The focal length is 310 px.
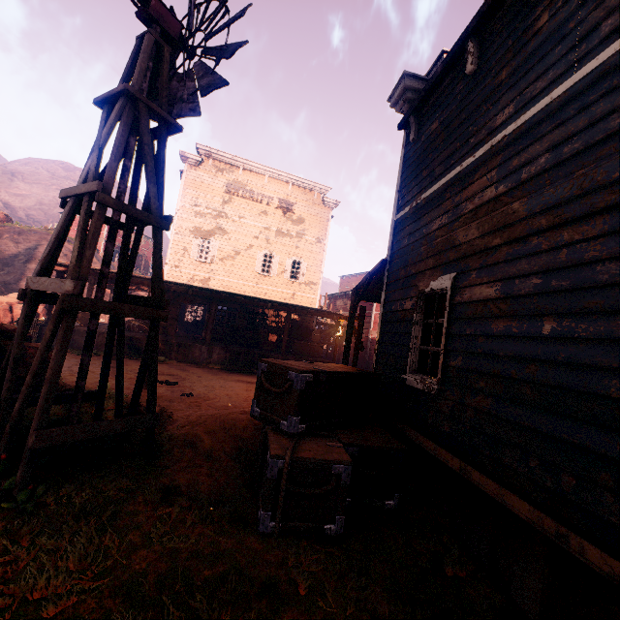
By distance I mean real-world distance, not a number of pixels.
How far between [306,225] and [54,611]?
69.4 ft

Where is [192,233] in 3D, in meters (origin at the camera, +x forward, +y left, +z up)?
(19.16, 7.27, 4.70)

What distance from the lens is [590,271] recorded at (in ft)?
8.45

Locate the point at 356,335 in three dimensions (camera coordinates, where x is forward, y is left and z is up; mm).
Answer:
(9594, -1454, -794)

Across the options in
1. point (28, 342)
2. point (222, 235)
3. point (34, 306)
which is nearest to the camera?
point (34, 306)

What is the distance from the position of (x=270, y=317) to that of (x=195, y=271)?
18.1 ft

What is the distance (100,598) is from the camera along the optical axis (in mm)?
2479

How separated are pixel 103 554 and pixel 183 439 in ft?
8.52

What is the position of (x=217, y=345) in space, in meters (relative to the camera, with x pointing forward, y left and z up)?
(16.78, 5.01, -1.91)

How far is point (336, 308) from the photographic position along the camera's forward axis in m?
32.6

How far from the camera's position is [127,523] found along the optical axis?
3.25 metres

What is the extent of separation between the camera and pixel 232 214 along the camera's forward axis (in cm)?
2005

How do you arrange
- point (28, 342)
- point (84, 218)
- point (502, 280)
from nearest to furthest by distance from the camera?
point (502, 280)
point (84, 218)
point (28, 342)

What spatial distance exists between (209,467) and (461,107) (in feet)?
22.7

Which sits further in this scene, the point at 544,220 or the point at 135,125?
the point at 135,125

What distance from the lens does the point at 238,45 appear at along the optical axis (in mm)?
5023

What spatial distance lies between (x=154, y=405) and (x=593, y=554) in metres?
5.18

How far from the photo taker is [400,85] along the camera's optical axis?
695cm

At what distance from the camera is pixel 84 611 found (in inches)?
94.0

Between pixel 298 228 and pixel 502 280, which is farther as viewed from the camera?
pixel 298 228

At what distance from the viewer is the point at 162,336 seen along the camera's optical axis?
55.3ft

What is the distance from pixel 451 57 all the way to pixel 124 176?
566 cm

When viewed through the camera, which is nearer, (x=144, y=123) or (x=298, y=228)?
(x=144, y=123)
